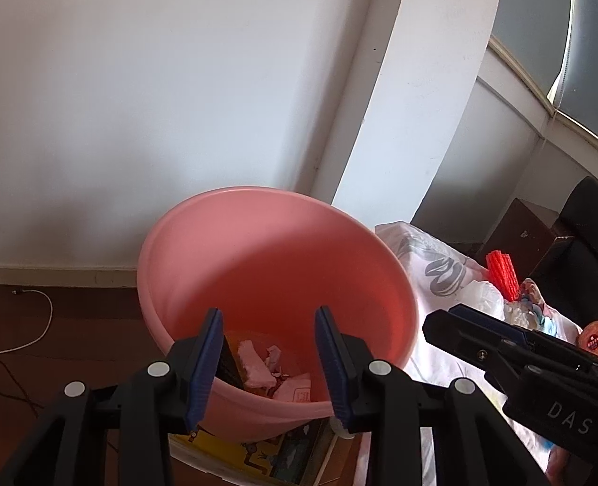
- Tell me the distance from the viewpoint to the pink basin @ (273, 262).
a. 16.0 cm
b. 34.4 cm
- b
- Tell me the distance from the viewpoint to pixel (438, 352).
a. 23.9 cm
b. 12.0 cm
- a
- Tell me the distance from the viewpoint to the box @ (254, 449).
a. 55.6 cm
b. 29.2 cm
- b
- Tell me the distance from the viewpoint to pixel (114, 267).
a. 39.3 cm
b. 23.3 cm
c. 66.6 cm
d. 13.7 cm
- c
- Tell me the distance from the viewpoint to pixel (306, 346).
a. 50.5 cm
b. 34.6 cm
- b
